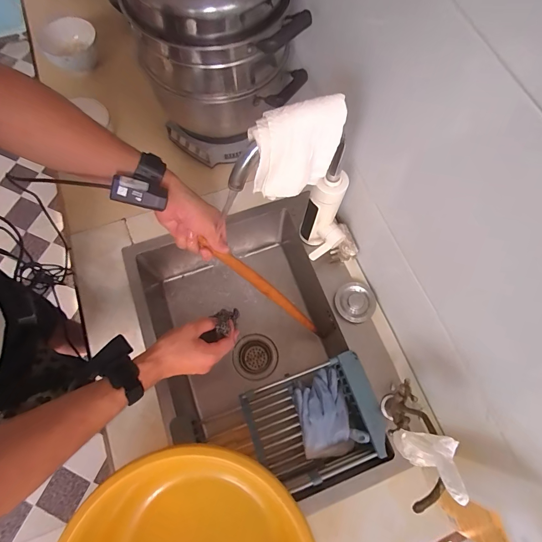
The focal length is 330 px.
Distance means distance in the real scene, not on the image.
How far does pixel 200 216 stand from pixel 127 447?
17.22 inches

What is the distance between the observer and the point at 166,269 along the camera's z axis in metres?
0.831

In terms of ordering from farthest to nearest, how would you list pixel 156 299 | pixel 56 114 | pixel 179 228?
pixel 156 299
pixel 179 228
pixel 56 114

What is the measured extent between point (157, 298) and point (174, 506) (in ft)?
1.361

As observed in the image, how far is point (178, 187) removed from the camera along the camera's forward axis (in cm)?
48.8

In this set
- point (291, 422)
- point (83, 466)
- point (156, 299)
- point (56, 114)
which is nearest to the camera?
point (56, 114)

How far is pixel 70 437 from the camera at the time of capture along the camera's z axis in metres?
0.386

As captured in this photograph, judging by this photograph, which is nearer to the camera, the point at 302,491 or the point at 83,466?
the point at 302,491

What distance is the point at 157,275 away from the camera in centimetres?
82.6

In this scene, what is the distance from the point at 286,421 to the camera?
0.689 m

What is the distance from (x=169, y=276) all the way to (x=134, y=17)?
0.535m

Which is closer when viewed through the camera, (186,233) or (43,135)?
(43,135)

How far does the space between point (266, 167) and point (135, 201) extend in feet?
0.587

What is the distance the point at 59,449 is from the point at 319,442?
44.4 centimetres

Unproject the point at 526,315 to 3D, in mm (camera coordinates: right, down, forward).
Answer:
(420, 74, 551)

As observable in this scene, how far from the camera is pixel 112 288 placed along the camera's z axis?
688 mm

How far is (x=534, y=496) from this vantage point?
419 mm

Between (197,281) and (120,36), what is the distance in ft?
2.674

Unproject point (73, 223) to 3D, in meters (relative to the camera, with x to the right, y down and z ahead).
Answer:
(-0.438, -0.105, 0.742)

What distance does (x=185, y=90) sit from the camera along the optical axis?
1.949 feet

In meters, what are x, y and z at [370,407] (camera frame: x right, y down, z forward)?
(0.190, 0.260, 0.637)

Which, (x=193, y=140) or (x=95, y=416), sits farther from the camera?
(x=193, y=140)

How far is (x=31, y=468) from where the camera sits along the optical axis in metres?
0.350
